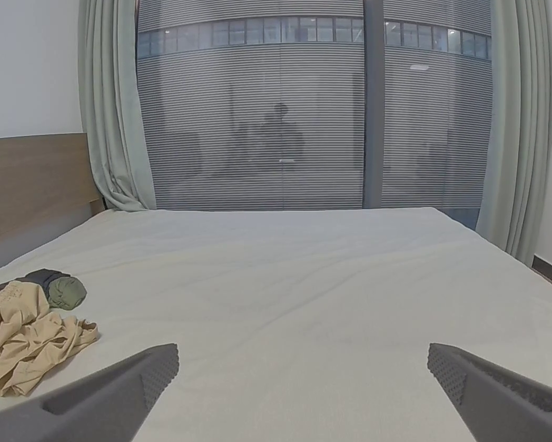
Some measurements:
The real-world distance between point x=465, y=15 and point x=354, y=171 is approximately 1.2 m.
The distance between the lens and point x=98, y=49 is 1.2 m.
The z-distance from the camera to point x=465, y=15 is 1.1 m.
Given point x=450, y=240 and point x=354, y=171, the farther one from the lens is point x=354, y=171.
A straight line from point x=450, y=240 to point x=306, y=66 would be 1.2 m long.
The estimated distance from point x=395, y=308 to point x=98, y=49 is 1.8 m.
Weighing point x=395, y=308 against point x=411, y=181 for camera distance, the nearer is point x=395, y=308.
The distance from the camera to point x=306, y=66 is 1.4 m.
